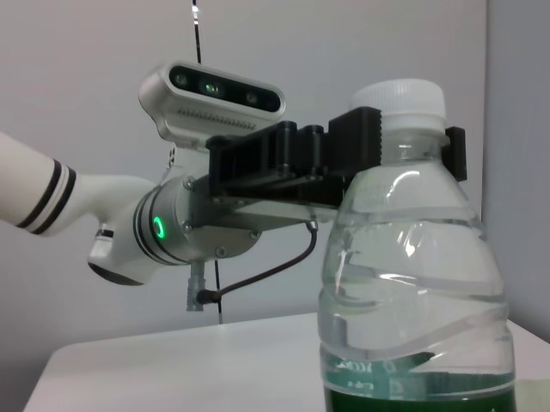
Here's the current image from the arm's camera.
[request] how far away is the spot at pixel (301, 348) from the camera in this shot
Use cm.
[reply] About 63.8 cm
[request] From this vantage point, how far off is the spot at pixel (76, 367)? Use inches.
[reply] About 24.1 in
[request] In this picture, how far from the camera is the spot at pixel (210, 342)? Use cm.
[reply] About 66.5 cm
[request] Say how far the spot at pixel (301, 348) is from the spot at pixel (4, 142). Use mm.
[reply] About 410 mm
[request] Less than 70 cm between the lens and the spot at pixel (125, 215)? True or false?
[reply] True
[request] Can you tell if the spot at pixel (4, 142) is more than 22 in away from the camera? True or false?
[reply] False
